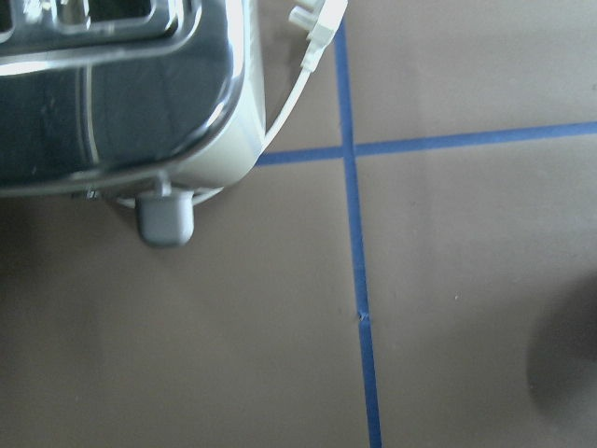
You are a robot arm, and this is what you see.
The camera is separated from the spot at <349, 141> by 348 mm.
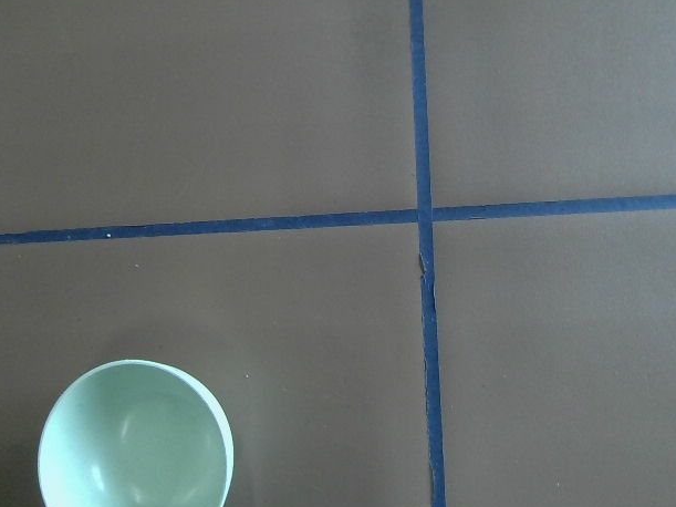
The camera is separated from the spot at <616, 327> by 358 mm.
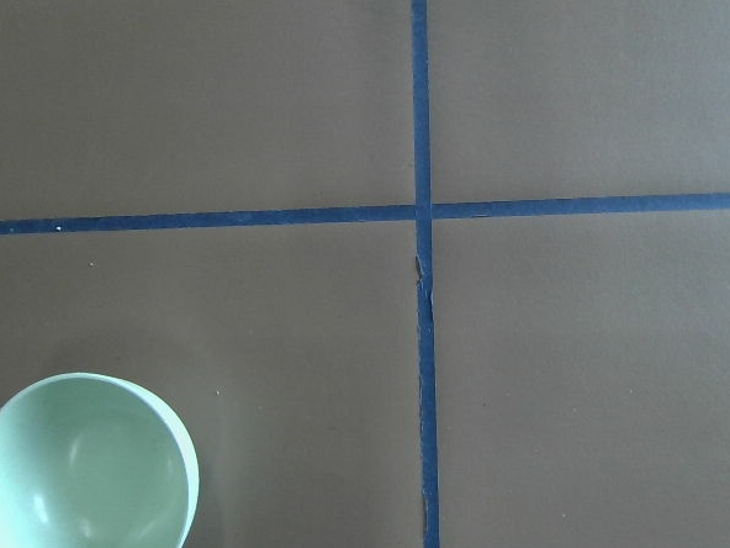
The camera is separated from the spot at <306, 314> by 377 mm.
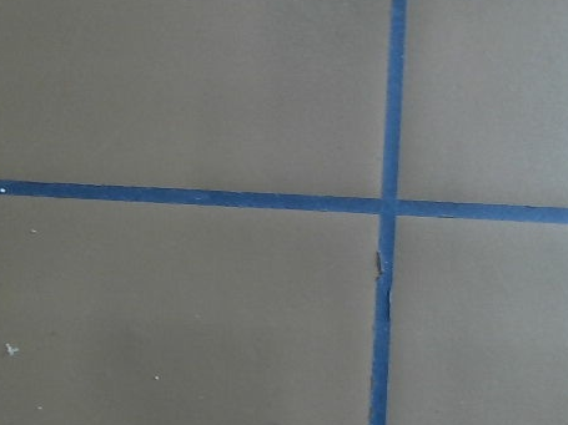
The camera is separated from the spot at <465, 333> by 356 mm.
